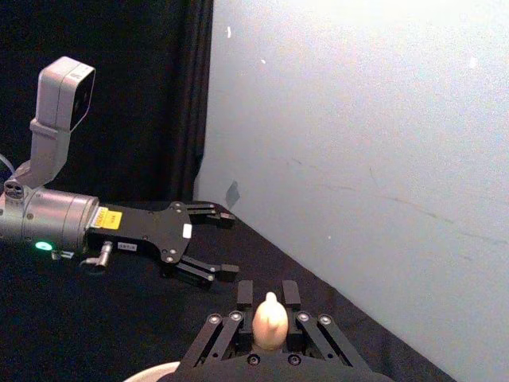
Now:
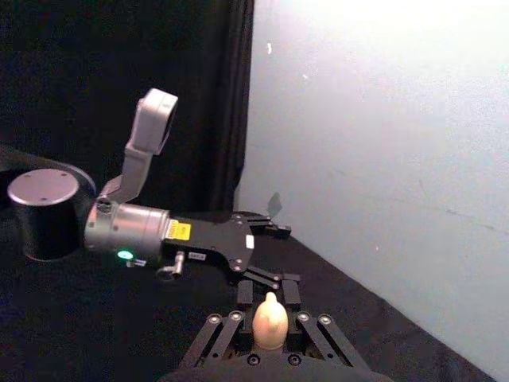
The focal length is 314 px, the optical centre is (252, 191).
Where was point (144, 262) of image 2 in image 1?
[71, 253]
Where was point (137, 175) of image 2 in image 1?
[50, 155]
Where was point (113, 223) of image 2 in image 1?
[27, 210]
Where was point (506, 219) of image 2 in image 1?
[448, 206]
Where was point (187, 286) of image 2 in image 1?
[130, 280]
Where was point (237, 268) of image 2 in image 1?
[169, 259]
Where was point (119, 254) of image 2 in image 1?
[37, 245]
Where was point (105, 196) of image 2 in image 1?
[14, 179]
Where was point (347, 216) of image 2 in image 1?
[303, 205]
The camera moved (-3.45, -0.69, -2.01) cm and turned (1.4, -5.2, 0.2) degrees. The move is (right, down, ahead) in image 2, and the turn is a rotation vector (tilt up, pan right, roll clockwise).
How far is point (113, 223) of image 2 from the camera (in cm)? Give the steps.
Same point in image 1: (27, 210)
Lens distortion: small
Corrected for the turn = (27, 210) rotated by (-1.4, 5.2, -0.2) degrees = (67, 217)
Disparity in x = 67 - 113 = -46 px
Pixels from centre = 67 - 252 = -185 px
Depth = (focal length * move right - pixels from centre * move ahead) / disparity = (314 * (-3.45) - (-185) * (-2.01)) / (-46) = (-1083.3 - 371.85) / (-46) = -1455.15 / (-46) = 31.6 cm
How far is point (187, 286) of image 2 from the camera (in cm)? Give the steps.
Same point in image 1: (130, 280)
Lens distortion: small
Corrected for the turn = (130, 280) rotated by (-1.4, 5.2, -0.2) degrees = (161, 286)
Disparity in x = 161 - 187 = -26 px
Pixels from centre = 161 - 252 = -91 px
Depth = (focal length * move right - pixels from centre * move ahead) / disparity = (314 * (-3.45) - (-91) * (-2.01)) / (-26) = (-1083.3 - 182.91) / (-26) = -1266.21 / (-26) = 48.7 cm
